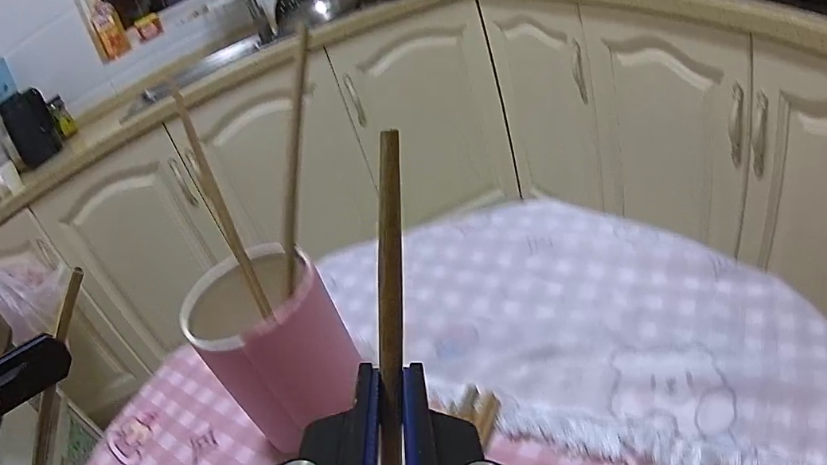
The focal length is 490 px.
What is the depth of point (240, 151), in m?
1.152
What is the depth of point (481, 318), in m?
0.335
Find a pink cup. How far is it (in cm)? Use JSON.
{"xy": [287, 367], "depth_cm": 24.0}
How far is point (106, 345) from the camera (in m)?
1.252
